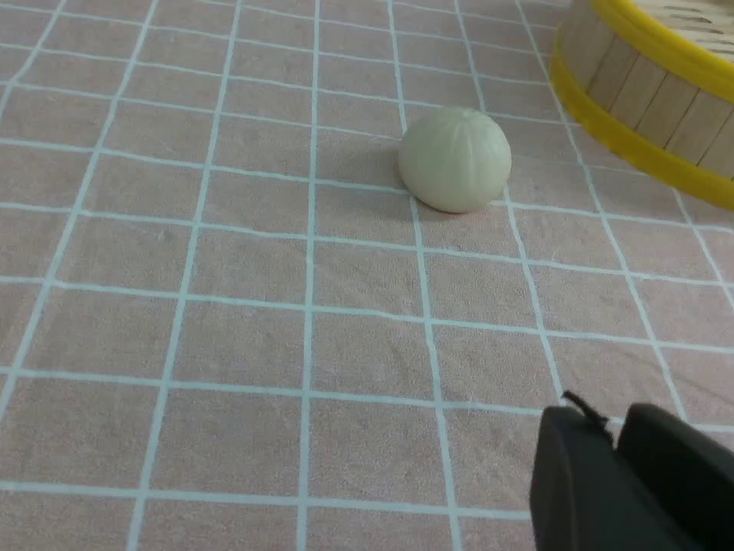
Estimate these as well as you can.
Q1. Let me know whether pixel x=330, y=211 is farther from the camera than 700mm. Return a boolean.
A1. false

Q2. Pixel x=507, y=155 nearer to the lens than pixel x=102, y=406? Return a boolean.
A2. false

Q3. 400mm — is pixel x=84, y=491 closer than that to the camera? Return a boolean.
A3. true

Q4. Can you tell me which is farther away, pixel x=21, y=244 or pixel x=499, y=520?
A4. pixel x=21, y=244

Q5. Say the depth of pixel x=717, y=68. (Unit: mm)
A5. 336

